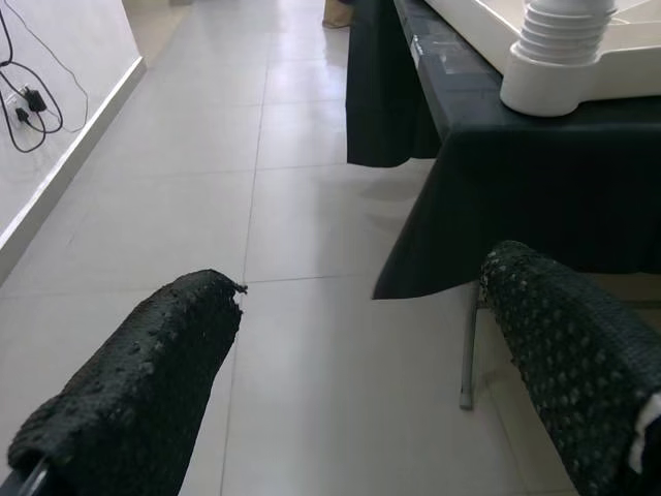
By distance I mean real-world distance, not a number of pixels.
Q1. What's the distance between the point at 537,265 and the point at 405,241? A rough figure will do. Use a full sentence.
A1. Measured in 3D, the distance from the point at 537,265 to the point at 405,241 is 228 mm.

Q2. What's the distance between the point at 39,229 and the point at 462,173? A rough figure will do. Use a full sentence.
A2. Measured in 3D, the distance from the point at 39,229 to the point at 462,173 is 1441 mm.

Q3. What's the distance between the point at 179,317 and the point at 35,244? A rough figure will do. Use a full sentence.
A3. Measured in 3D, the distance from the point at 179,317 to the point at 35,244 is 1473 mm.

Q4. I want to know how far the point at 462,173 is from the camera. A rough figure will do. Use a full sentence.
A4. The distance from the camera to the point at 462,173 comes out to 279 mm.

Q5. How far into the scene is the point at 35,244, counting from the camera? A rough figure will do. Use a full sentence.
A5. The point at 35,244 lies at roughly 1259 mm from the camera.

